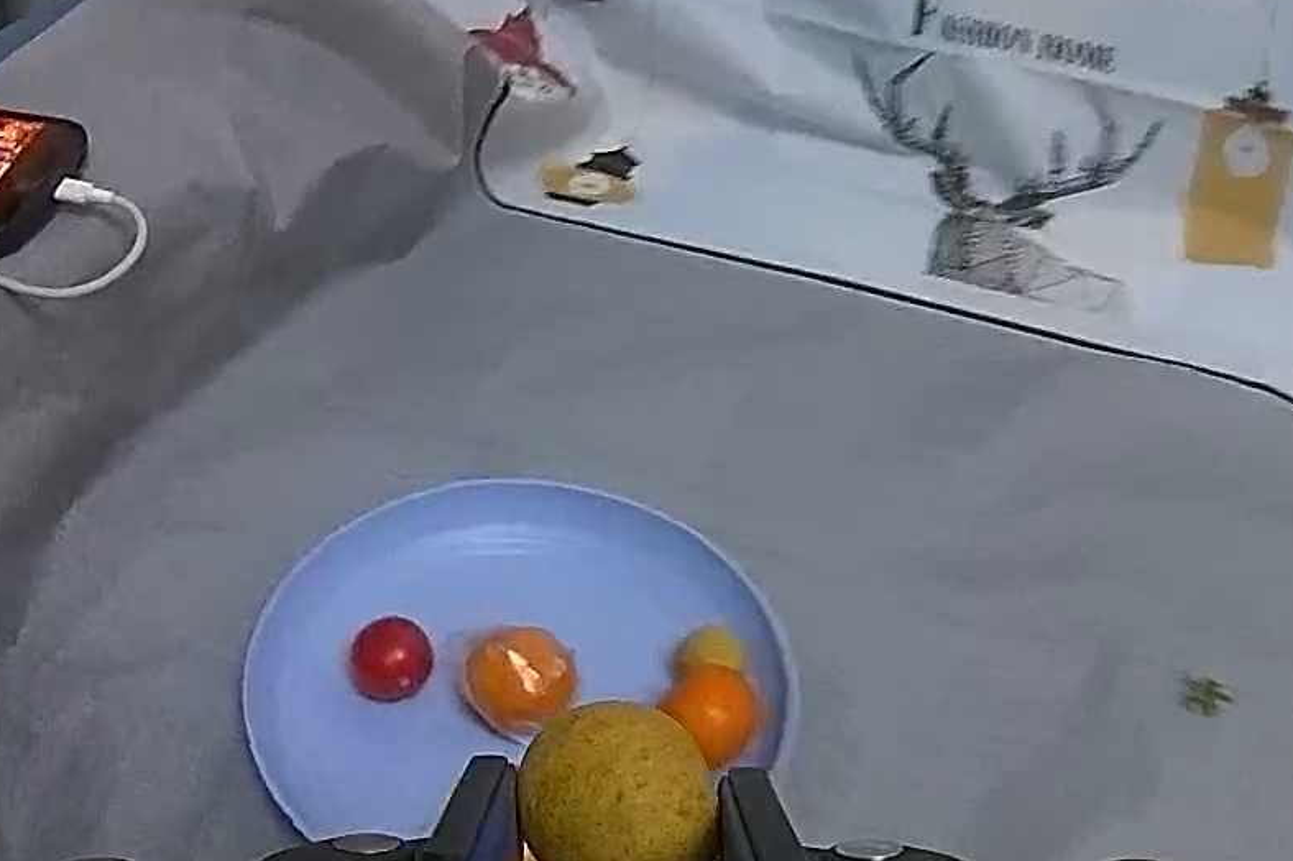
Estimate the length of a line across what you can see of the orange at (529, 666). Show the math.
True size ≈ 3.9 cm
Endpoints: (470, 707), (563, 644)
Size in the image = √((563 - 470)² + (707 - 644)²) = 112 px
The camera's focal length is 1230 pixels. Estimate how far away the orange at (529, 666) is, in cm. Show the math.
Distance from the camera = focal length · true size / size in the image = 1230 · 3.9 / 112 = 42.8 cm
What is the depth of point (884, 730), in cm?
45.4
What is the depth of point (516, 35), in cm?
66.3
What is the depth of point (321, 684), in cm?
44.7
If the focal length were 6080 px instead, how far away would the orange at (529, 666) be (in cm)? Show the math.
Distance from the camera = focal length · true size / size in the image = 6080 · 3.9 / 112 = 211.7 cm
